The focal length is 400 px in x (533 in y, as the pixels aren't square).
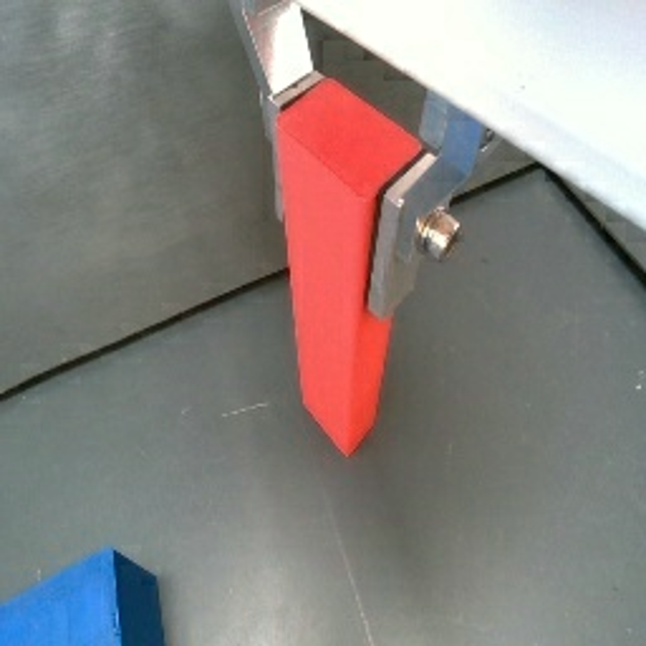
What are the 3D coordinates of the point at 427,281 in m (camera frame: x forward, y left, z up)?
(0.288, -0.082, 0.024)

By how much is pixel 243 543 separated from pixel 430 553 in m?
0.10

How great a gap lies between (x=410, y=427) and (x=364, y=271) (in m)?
0.12

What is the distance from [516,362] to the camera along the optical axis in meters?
0.25

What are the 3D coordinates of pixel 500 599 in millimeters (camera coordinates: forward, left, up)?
(196, -93, -103)

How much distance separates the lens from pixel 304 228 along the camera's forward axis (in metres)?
0.15

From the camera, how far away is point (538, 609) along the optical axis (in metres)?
0.19

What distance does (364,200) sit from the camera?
114mm

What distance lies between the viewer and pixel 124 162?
9.97 inches

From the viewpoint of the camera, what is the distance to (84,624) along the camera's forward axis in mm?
155

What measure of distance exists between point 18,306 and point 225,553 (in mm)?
178

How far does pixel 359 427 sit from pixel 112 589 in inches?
5.13

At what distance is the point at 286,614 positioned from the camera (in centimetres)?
19.7

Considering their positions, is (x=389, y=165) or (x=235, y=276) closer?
(x=389, y=165)

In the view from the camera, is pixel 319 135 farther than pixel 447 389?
No

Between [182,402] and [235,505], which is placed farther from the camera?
[182,402]

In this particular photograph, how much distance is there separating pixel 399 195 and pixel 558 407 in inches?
7.55

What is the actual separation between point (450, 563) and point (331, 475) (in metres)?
0.07

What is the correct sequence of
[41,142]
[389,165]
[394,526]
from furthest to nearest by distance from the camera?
[41,142], [394,526], [389,165]

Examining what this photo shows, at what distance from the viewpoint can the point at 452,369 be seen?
25.4cm

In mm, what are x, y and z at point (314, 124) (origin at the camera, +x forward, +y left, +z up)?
(129, 0, 49)

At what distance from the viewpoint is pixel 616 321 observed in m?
0.27

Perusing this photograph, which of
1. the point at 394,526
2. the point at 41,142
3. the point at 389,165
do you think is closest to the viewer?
the point at 389,165
